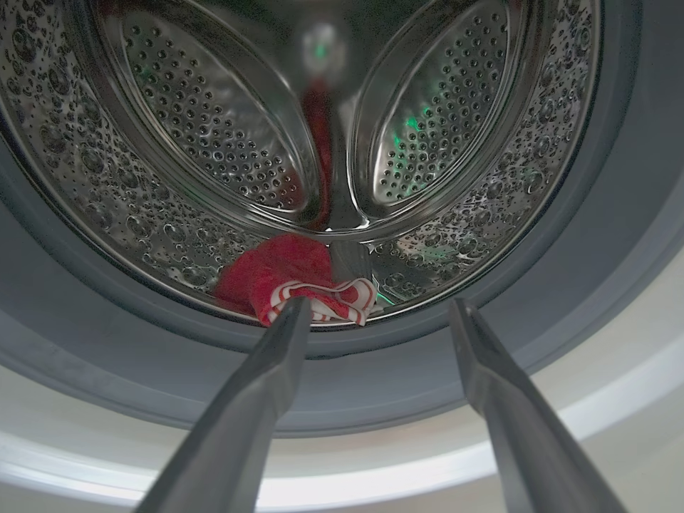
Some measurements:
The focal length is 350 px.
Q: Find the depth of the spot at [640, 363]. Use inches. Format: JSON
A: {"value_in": 6.7}
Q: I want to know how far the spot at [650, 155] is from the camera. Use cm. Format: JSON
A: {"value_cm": 10.2}
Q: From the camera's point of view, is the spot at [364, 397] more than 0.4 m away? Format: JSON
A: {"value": false}
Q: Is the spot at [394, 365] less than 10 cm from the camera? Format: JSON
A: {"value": false}
